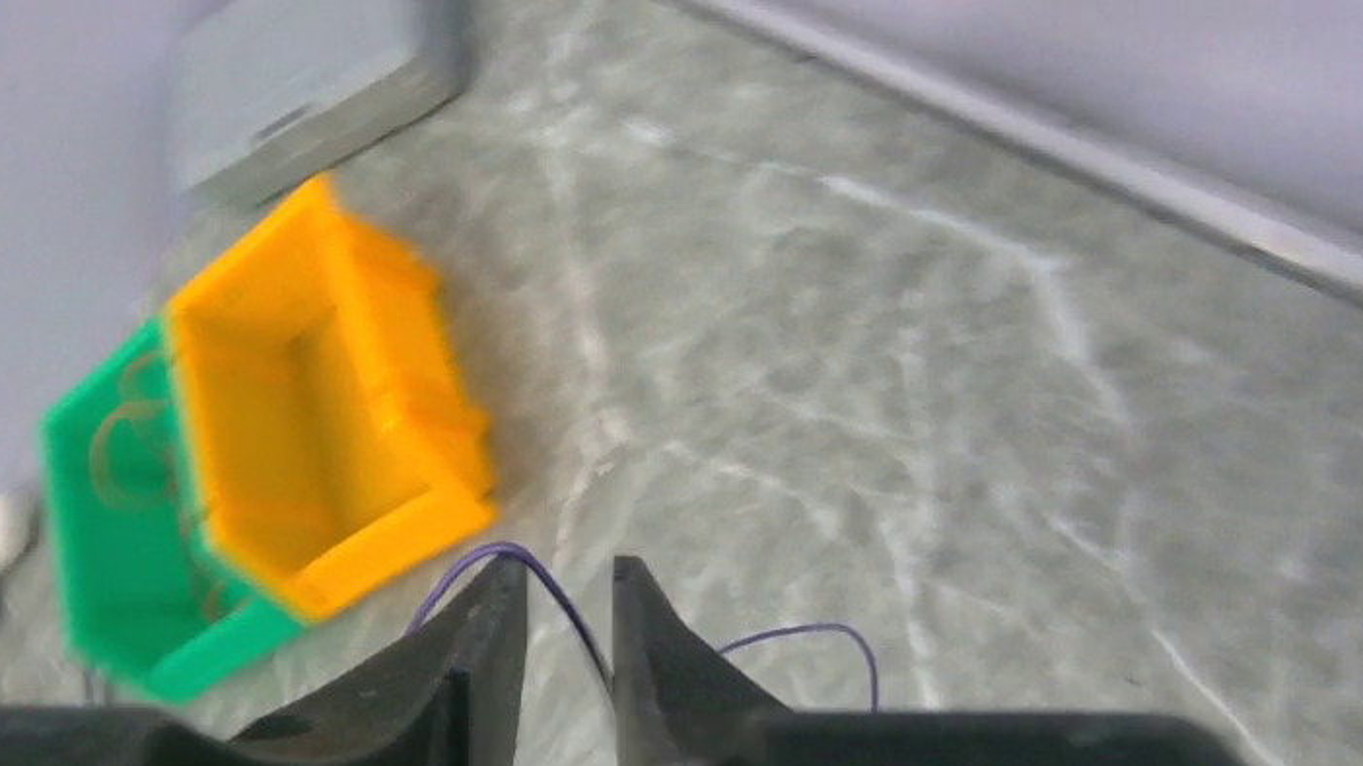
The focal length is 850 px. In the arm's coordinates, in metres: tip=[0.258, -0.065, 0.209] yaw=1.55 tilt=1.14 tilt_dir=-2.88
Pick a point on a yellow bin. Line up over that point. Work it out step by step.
Yellow bin: pixel (333, 422)
Where the gripper would land: (857, 599)
Error right in the image ≈ -0.278 m
Error up in the image ≈ 0.100 m
Image right, in the arm's axes = (cos(yaw), sin(yaw)) = (cos(1.55), sin(1.55)) = (0.021, 1.000)
Image up, in the arm's axes = (-sin(yaw), cos(yaw)) = (-1.000, 0.021)
Move = error right * image right + error up * image up = -0.278 * (0.021, 1.000) + 0.100 * (-1.000, 0.021) = (-0.106, -0.276) m
Target = tip + move = (0.258, -0.065) + (-0.106, -0.276) = (0.152, -0.341) m
Length of the move = sqrt((-0.106)^2 + (-0.276)^2) = 0.296 m
Already lined up (within 0.02 m)? 0.296 >= 0.02, so no
